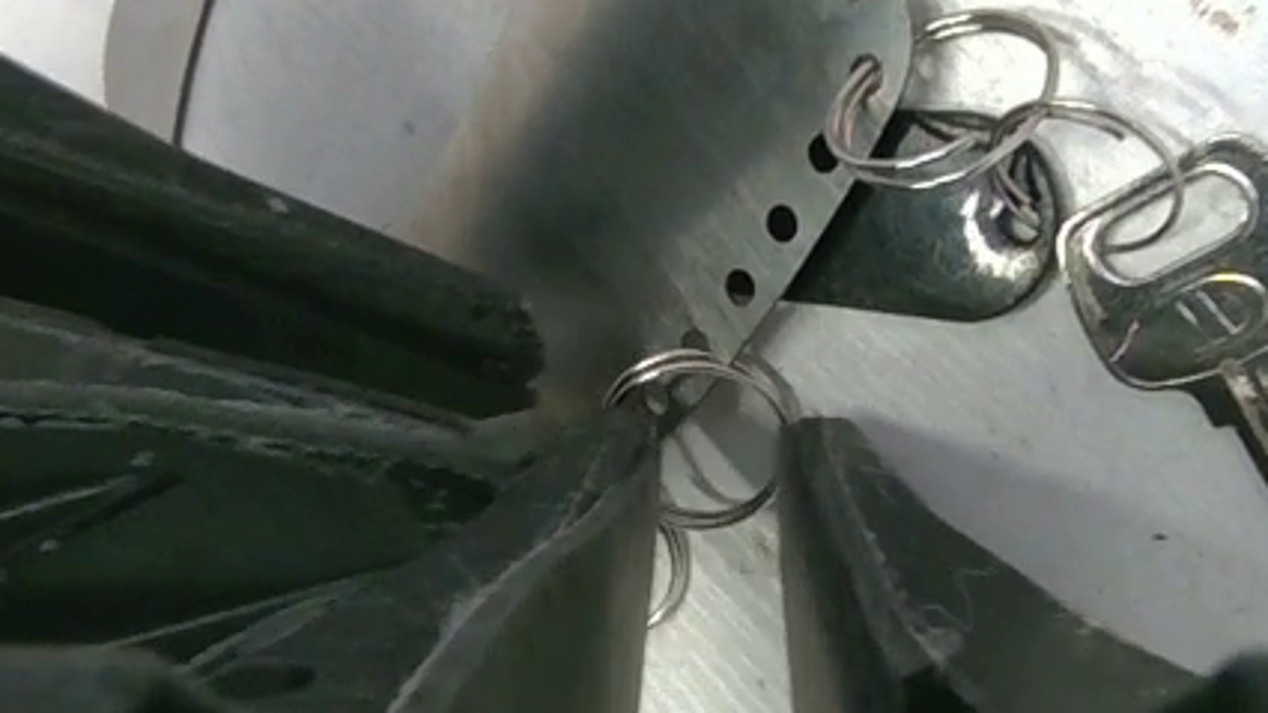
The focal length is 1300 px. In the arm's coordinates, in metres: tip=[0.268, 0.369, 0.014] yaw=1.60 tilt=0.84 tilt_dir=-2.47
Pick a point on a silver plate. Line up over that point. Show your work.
Silver plate: at (634, 195)
Spot straight below the gripper: (754, 420)
Offset right in the image ≈ -0.017 m
Offset up in the image ≈ 0.026 m
Image right, in the arm's axes = (cos(yaw), sin(yaw)) = (cos(1.60), sin(1.60)) = (-0.029, 1.000)
Image up, in the arm's axes = (-sin(yaw), cos(yaw)) = (-1.000, -0.029)
Move = offset right × image right + offset up × image up = -0.017 × (-0.029, 1.000) + 0.026 × (-1.000, -0.029) = (-0.026, -0.018) m
Goal = tip + move = (0.268, 0.369) + (-0.026, -0.018) = (0.242, 0.351) m
Distance to move = √((-0.026)² + (-0.018)²) = 0.032 m
Lined up already (within 0.02 m)? 0.032 ≥ 0.02, so no
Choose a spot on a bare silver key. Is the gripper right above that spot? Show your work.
Bare silver key: at (1203, 329)
Spot straight below the gripper: (754, 420)
Offset right in the image ≈ 0.052 m
Offset up in the image ≈ 0.019 m
Image right, in the arm's axes = (cos(yaw), sin(yaw)) = (cos(1.60), sin(1.60)) = (-0.029, 1.000)
Image up, in the arm's axes = (-sin(yaw), cos(yaw)) = (-1.000, -0.029)
Move = offset right × image right + offset up × image up = 0.052 × (-0.029, 1.000) + 0.019 × (-1.000, -0.029) = (-0.021, 0.051) m
Goal = tip + move = (0.268, 0.369) + (-0.021, 0.051) = (0.247, 0.420) m
Distance to move = √((-0.021)² + 0.051²) = 0.055 m
Lined up (within 0.02 m)? 0.055 ≥ 0.02, so no
